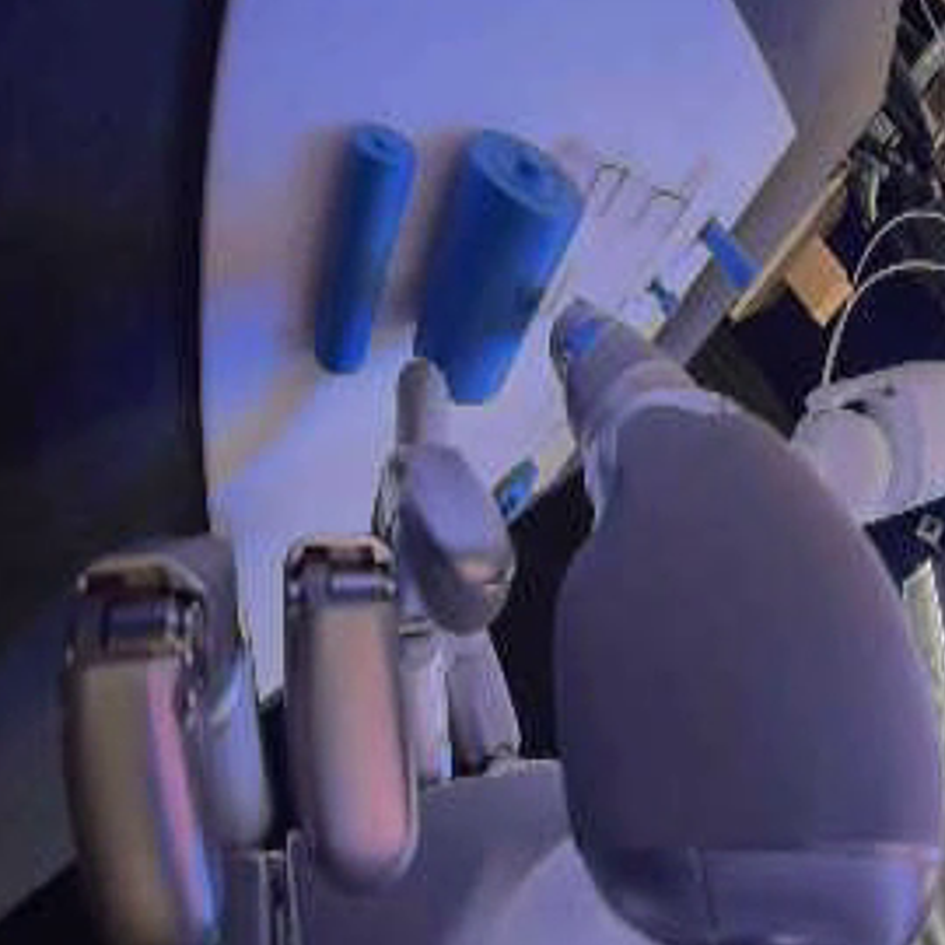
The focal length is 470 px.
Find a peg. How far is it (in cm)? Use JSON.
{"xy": [362, 239], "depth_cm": 8.8}
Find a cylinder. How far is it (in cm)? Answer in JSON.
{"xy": [495, 264], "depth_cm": 10.9}
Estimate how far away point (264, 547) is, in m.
0.169
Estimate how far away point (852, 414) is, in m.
0.362
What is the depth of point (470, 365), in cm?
13.0
